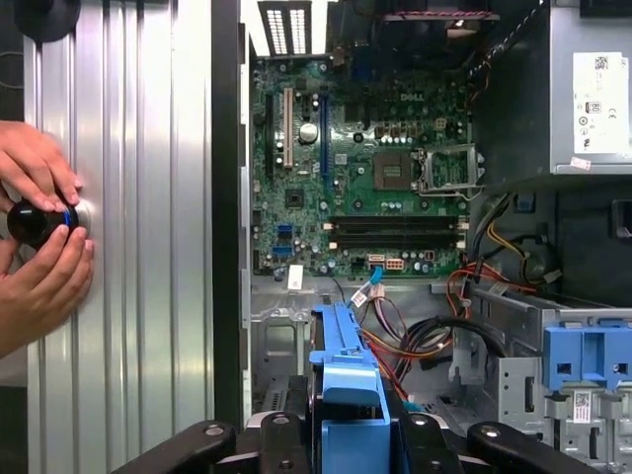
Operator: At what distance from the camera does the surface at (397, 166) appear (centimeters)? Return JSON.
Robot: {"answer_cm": 43.7}
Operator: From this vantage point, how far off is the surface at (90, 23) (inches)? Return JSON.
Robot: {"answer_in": 17.8}
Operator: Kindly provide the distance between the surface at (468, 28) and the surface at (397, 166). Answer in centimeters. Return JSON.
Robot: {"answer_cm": 15.8}
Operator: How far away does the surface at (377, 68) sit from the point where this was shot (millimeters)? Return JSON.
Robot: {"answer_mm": 433}
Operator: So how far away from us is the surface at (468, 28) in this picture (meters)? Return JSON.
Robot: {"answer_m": 0.308}
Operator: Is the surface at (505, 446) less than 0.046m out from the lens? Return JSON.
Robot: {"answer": false}
